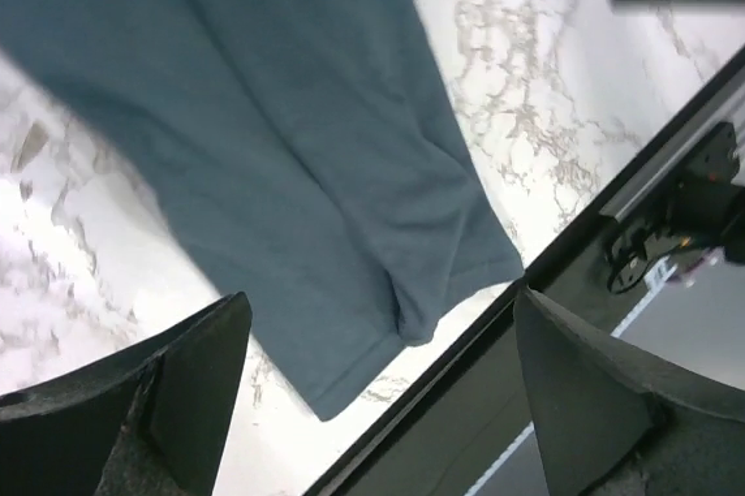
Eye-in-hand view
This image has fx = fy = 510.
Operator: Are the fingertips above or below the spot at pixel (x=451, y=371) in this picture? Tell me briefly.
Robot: In the picture, the fingertips are above the spot at pixel (x=451, y=371).
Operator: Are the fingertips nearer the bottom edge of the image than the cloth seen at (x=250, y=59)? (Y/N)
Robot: Y.
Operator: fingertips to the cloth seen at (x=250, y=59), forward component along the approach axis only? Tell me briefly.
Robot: It's 16.8 centimetres.
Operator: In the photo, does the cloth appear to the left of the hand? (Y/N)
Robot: Y
